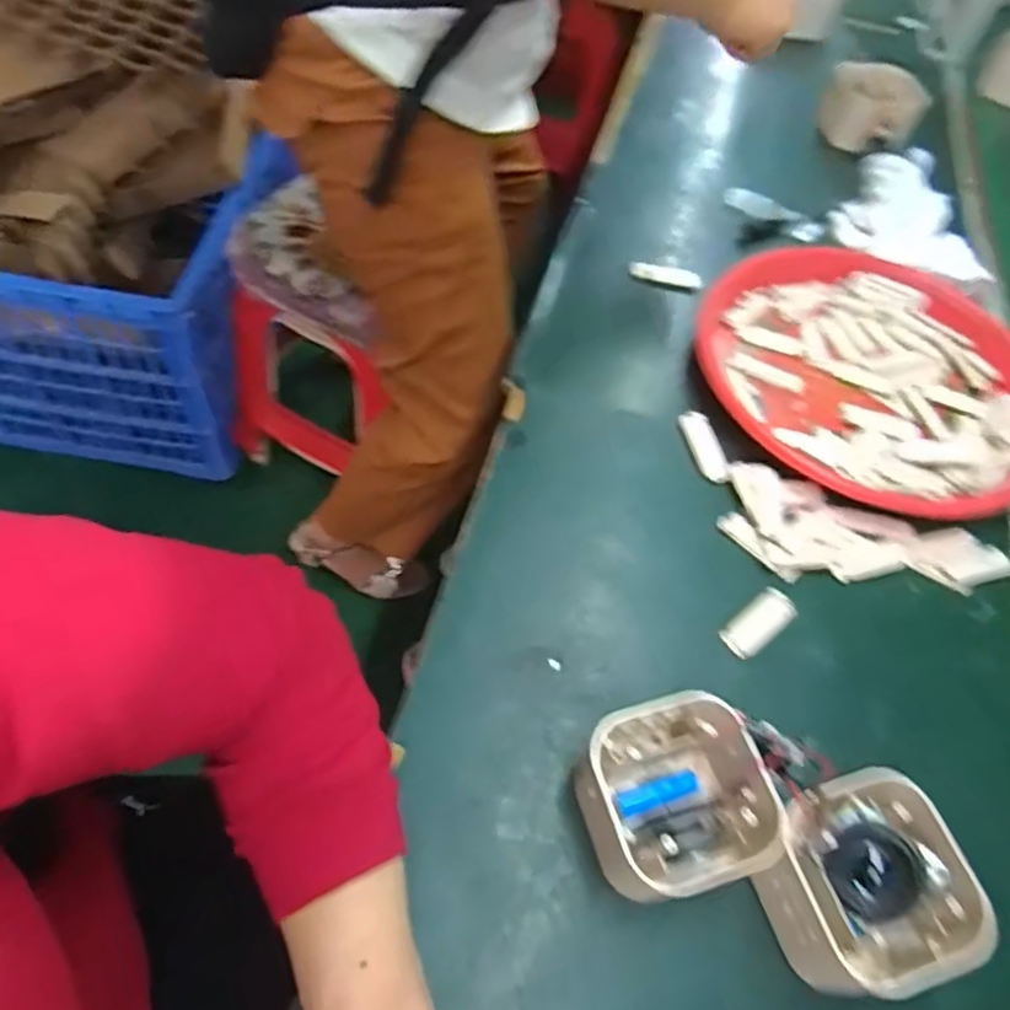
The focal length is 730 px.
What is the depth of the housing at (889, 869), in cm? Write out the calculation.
Endpoints: (819, 785), (922, 993)
Actual span ≈ 12.1 cm
Span in pixels = √((922 − 819)² + (993 − 785)²) = 232 px
Depth = focal length × actual span ÷ span in pixels = 730 × 12.1 ÷ 232 = 38.1 cm
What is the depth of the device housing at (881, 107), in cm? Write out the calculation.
Endpoints: (818, 107), (929, 107)
Actual span ≈ 12.9 cm
Span in pixels = 929 − 818 = 111 px
Depth = focal length × actual span ÷ span in pixels = 730 × 12.9 ÷ 111 = 84.8 cm
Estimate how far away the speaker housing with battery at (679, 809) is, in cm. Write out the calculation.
Endpoints: (645, 702), (710, 890)
Actual span ≈ 10.8 cm
Span in pixels = √((710 − 645)² + (890 − 702)²) = 199 px
Depth = focal length × actual span ÷ span in pixels = 730 × 10.8 ÷ 199 = 39.6 cm
